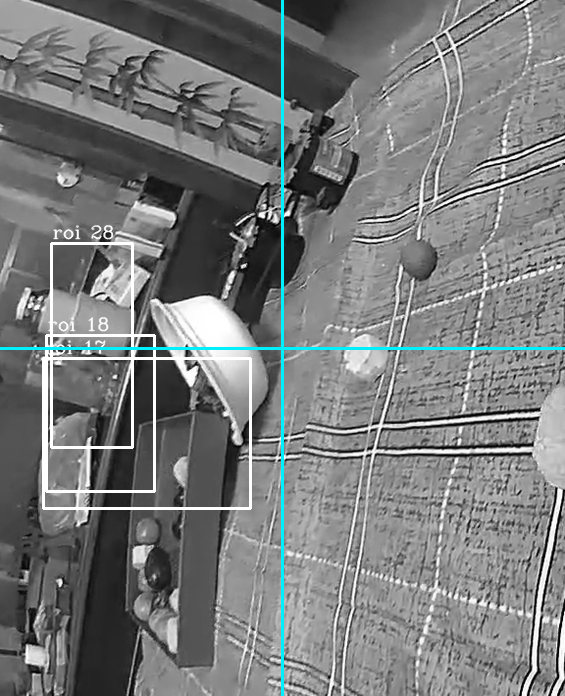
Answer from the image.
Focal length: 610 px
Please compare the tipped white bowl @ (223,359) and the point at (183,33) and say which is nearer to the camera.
tipped white bowl @ (223,359)
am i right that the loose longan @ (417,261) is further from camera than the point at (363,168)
Nope
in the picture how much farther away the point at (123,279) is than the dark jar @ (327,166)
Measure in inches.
17.0
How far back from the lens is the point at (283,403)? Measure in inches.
19.7
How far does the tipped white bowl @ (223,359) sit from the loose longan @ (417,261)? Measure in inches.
7.6
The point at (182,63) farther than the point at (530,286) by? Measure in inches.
28.6
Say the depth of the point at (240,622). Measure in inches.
17.7
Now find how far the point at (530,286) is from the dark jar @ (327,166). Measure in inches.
11.7
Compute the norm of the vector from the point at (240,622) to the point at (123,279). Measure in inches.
25.3
